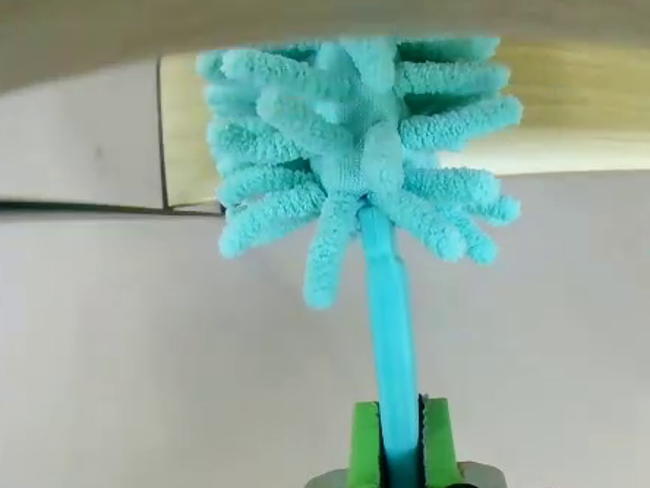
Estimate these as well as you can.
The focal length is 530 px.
From the lens, the surface at (x=136, y=283) is about 357 mm away.
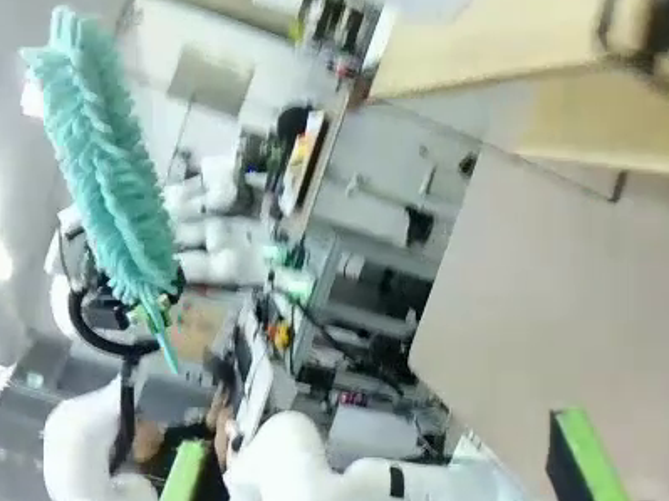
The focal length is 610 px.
From the lens, the surface at (x=285, y=392) is about 2335 mm away.
